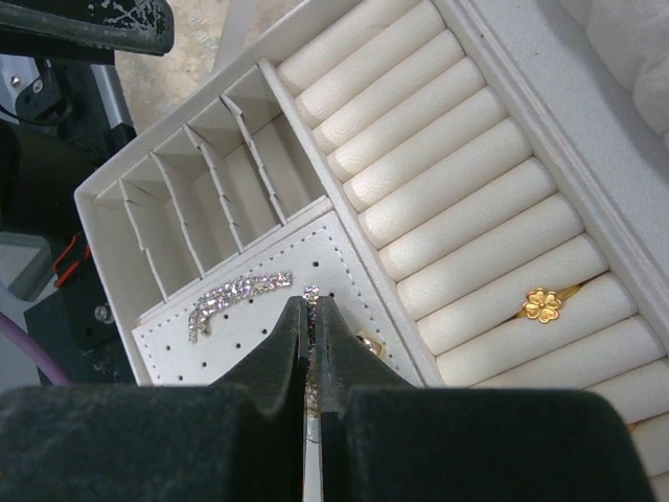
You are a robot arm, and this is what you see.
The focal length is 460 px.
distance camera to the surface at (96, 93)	303 mm
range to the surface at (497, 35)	138 mm
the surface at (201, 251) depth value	183 mm
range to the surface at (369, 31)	165 mm
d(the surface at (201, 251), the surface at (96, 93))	194 mm
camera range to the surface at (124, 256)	192 mm
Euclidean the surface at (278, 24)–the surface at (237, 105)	36 mm
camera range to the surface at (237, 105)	184 mm
